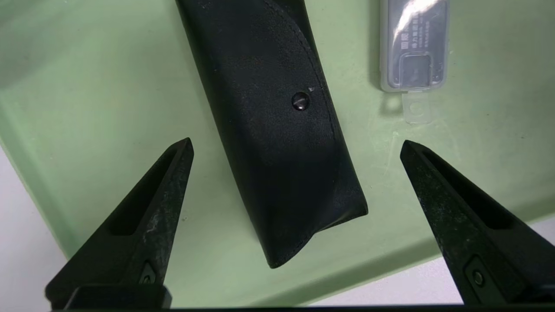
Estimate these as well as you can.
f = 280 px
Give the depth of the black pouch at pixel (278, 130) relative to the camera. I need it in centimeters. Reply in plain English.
Looks like 15 cm.

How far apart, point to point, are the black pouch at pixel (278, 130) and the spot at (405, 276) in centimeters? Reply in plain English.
Best guess: 14 cm.

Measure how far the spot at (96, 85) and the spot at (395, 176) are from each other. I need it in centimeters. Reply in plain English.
The distance is about 22 cm.

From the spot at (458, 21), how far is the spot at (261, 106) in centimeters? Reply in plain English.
About 13 cm, straight-line.

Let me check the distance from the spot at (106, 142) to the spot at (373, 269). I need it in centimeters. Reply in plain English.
Close to 21 cm.

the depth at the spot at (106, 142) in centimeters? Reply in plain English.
20 cm or so.

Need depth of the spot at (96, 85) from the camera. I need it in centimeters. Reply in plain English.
Maybe 20 cm.

